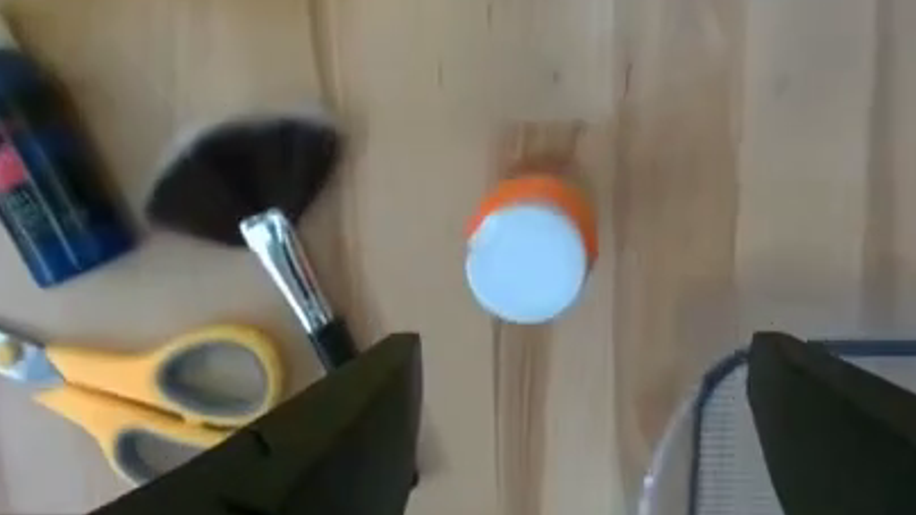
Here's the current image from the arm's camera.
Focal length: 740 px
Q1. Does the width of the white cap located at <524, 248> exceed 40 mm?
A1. no

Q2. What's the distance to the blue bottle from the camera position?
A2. 233 mm

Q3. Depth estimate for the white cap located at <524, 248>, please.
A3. 161 mm

